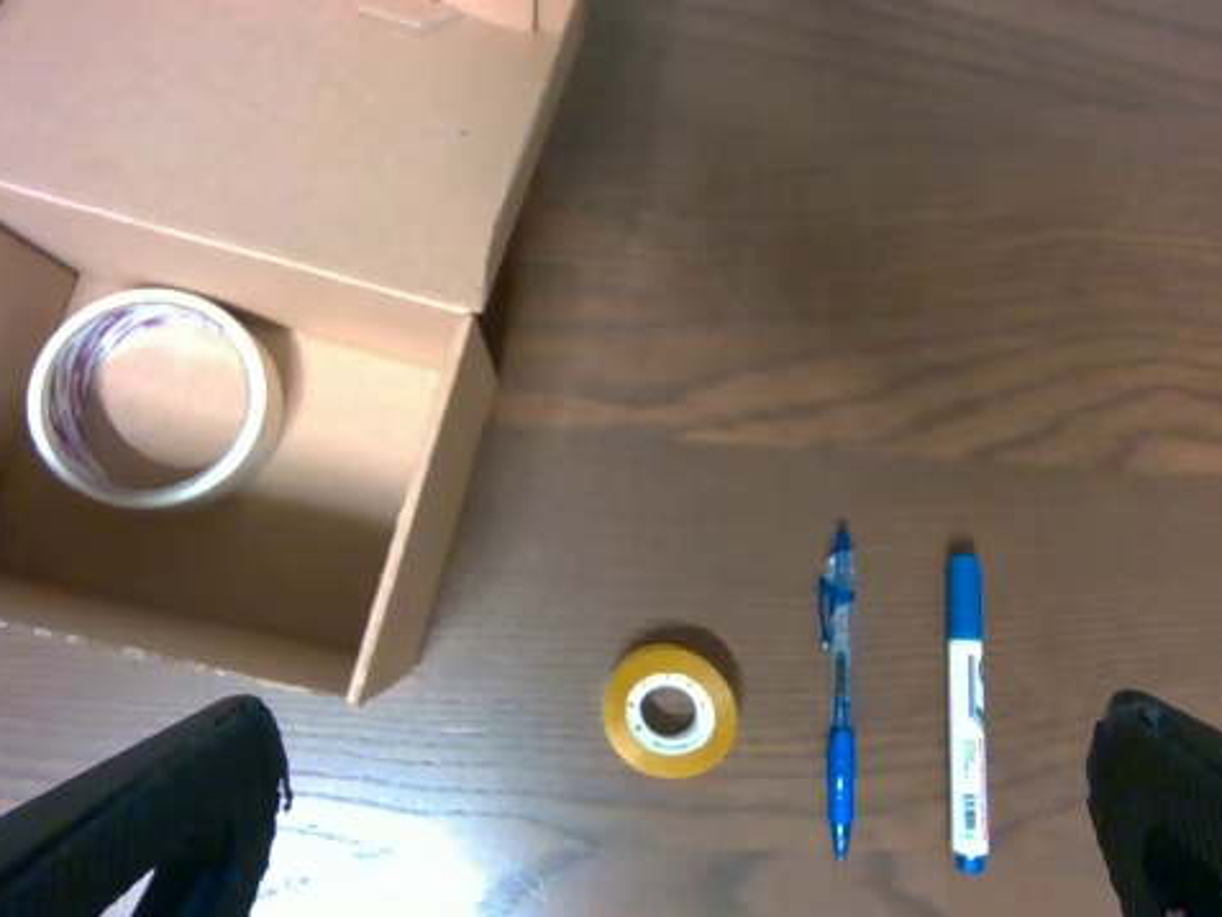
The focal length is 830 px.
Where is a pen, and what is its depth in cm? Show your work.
Pixel: (969, 738)
Edges: (963, 551), (970, 871)
Apparent span = √((970 - 963)² + (871 - 551)²) = 320 px
Actual span ≈ 14.0 cm
Depth = focal length · actual span / apparent span = 830 · 14.0 / 320 = 36.3 cm
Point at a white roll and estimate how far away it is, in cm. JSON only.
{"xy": [142, 308], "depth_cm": 34.0}
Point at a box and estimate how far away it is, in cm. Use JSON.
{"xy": [262, 154], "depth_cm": 28.7}
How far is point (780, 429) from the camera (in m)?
0.391
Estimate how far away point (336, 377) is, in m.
0.366
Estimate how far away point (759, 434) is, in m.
0.389
